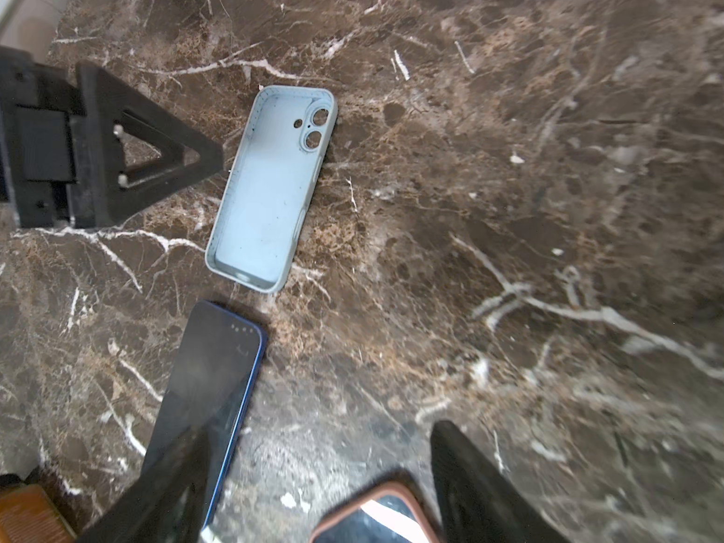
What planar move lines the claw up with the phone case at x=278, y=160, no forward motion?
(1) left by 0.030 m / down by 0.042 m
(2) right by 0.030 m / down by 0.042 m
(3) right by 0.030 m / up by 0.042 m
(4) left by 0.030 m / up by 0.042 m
(4) left by 0.030 m / up by 0.042 m
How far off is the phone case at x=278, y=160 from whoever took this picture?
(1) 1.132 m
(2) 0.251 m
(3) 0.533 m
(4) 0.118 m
(2) 0.251 m
